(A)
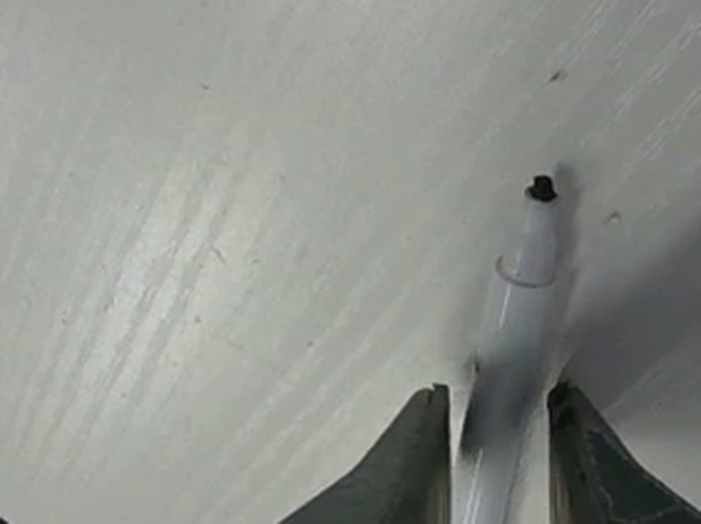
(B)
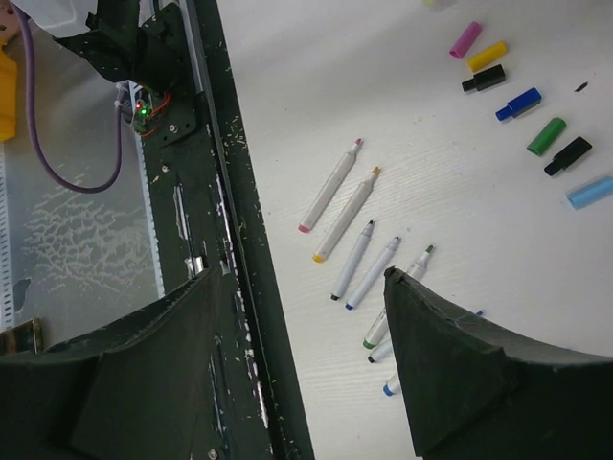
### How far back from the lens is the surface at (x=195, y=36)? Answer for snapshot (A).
About 143 millimeters.

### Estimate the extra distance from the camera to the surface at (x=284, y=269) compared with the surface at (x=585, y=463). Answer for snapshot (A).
That's about 51 millimeters.

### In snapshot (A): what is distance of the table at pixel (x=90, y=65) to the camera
154 millimeters or so.

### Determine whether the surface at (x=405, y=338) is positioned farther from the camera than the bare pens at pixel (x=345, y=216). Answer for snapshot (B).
No.

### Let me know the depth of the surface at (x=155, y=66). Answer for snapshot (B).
Roughly 452 millimeters.

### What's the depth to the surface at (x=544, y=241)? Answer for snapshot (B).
The camera is 299 millimeters from the surface at (x=544, y=241).

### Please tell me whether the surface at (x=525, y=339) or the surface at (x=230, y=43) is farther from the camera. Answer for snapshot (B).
the surface at (x=230, y=43)

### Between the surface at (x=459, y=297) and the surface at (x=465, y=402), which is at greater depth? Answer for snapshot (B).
It would be the surface at (x=459, y=297).

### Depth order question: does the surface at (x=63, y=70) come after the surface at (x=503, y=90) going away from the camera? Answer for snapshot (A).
Yes.

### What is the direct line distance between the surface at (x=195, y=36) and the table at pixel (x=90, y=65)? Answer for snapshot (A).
I get 20 millimeters.

